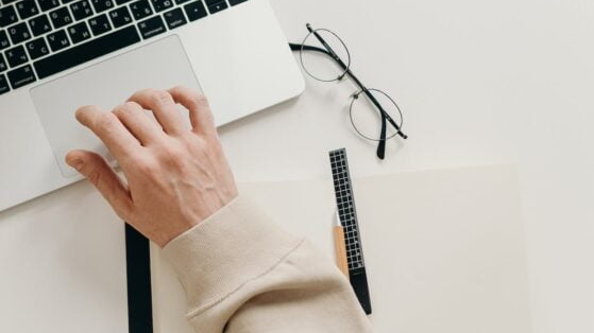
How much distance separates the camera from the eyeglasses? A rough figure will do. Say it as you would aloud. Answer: forty-three inches
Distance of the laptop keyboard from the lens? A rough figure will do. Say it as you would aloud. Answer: forty-three inches
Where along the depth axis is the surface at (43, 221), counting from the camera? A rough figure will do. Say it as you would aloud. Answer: forty-two inches
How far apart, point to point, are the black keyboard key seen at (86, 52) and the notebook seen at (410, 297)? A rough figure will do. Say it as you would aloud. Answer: thirteen inches
